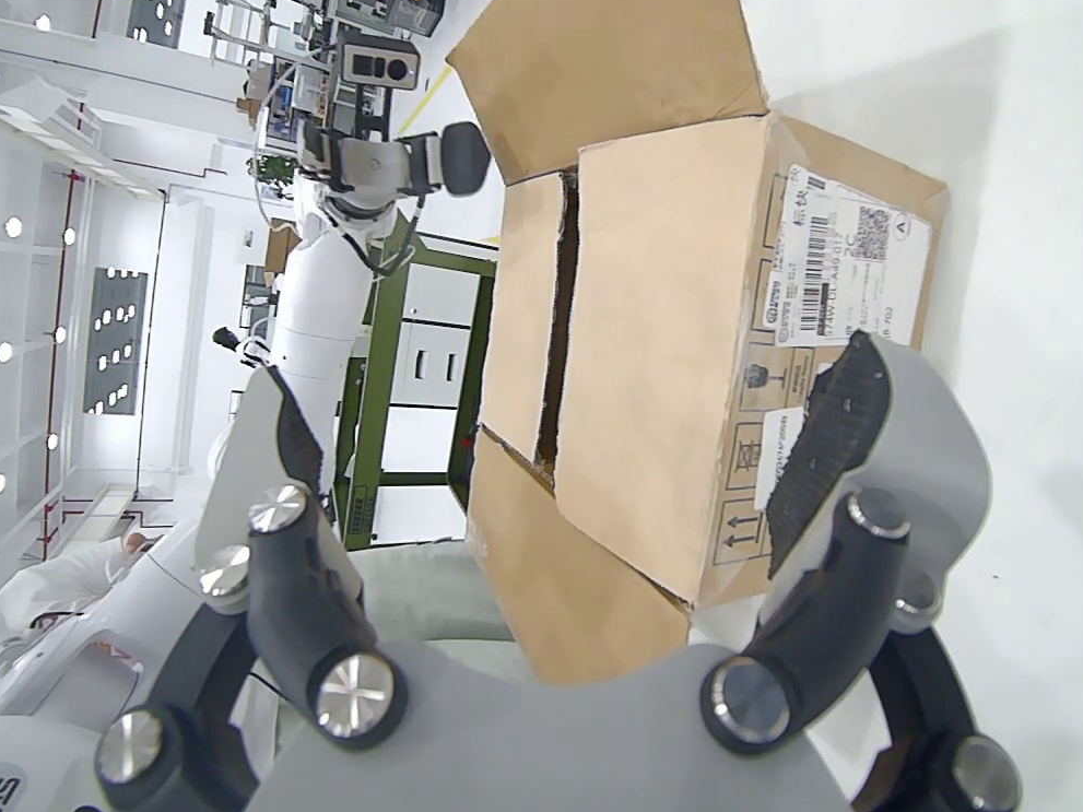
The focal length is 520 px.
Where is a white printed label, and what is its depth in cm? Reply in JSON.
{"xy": [855, 251], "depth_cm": 25.5}
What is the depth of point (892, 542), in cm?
6.9
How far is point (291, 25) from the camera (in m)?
5.079
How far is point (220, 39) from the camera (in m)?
5.265
